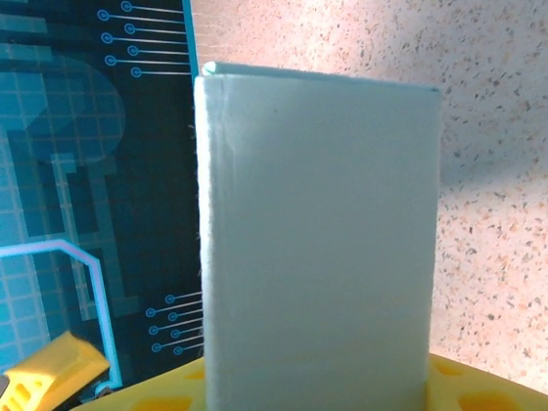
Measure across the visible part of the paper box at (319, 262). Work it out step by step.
Real span ≈ 3.9 cm
Endpoints: (202, 262), (433, 262)
Span in pixels = 433 - 202 = 231 px
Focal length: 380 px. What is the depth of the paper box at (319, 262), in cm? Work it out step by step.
Distance = focal length * real span / span in pixels = 380 * 3.9 / 231 = 6.4 cm
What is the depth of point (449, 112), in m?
0.211
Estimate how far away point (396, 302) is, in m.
0.067
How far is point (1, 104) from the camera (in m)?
0.602
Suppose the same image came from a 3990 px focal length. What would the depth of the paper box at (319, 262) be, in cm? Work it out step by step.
Distance = focal length * real span / span in pixels = 3990 * 3.9 / 231 = 67.4 cm
